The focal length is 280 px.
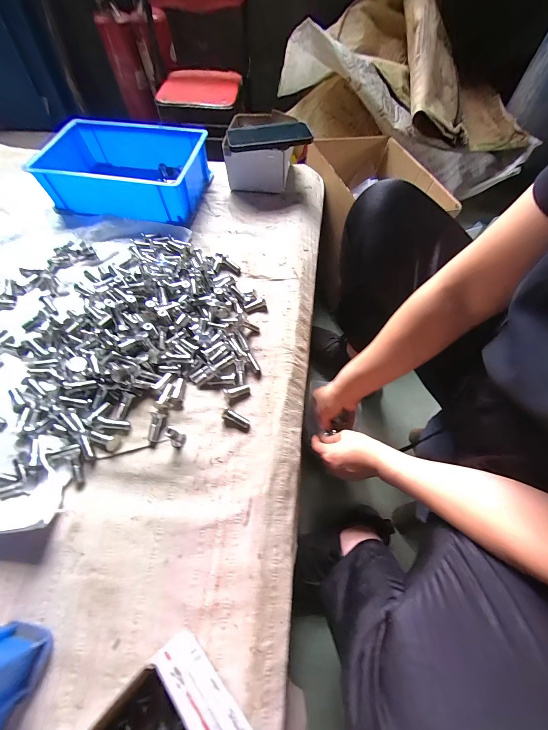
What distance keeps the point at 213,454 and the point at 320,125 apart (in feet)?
3.679

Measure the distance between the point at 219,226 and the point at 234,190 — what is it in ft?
0.421

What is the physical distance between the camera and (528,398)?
0.666 feet

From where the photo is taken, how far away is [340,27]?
95.6 cm

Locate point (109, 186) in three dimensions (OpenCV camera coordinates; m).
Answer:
(-0.302, -0.327, 0.514)

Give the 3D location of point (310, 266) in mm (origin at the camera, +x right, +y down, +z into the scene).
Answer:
(69, -184, 525)

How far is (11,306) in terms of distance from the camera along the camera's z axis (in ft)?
1.477

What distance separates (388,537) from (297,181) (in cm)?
72.8

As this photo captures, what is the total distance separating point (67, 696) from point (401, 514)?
1.769ft

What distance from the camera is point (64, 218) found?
1.916 ft

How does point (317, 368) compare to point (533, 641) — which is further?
point (317, 368)

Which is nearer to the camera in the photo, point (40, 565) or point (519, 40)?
point (40, 565)

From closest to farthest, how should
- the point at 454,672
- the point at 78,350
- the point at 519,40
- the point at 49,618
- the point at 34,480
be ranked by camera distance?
the point at 454,672 < the point at 49,618 < the point at 34,480 < the point at 78,350 < the point at 519,40

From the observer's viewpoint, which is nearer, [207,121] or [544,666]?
[544,666]

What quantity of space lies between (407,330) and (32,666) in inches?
19.59

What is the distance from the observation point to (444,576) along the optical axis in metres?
0.247

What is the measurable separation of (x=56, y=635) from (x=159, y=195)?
612mm

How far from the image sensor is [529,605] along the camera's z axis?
0.218 m

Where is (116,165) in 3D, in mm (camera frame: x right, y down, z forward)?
(-377, -478, 671)

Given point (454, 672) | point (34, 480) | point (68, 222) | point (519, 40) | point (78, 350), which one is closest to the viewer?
point (454, 672)

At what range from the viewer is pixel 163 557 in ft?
0.956

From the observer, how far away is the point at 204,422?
1.185 feet

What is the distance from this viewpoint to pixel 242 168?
0.577 metres
